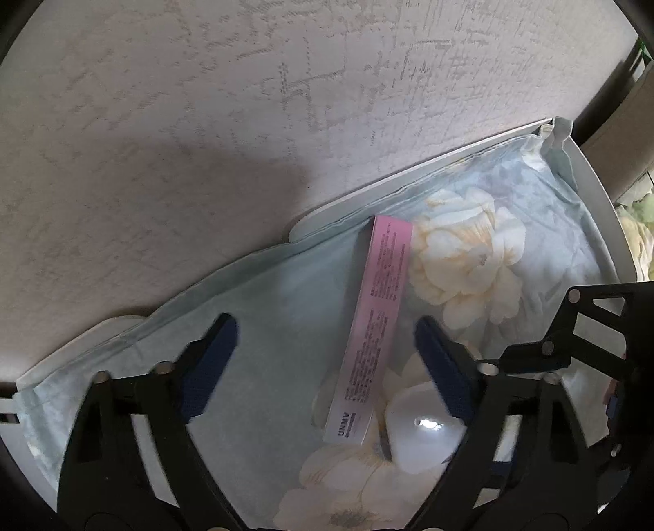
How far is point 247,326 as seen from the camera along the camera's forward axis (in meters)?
0.136

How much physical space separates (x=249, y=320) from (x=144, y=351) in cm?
8.8

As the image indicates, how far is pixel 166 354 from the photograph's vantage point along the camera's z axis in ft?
0.435

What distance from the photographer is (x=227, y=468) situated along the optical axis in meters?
0.112

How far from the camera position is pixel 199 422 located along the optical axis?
0.121m

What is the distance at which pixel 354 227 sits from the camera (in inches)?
5.96

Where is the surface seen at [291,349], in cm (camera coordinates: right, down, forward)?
(-1.9, 4.8, 13.3)

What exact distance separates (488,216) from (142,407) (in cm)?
21.9

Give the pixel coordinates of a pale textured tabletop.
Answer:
(204, 123)

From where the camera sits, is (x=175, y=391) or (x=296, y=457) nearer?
(x=175, y=391)

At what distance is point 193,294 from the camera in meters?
0.138

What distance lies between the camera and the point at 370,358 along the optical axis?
0.422ft

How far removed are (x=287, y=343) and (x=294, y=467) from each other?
81mm

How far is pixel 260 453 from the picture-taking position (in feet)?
0.381

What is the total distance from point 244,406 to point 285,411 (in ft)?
0.080

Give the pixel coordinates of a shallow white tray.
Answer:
(589, 192)

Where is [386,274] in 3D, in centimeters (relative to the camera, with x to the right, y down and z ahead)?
(3.5, 0.7, 14.1)

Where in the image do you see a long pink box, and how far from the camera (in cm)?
(370, 327), 13.4 cm

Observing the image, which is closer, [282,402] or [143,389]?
[143,389]
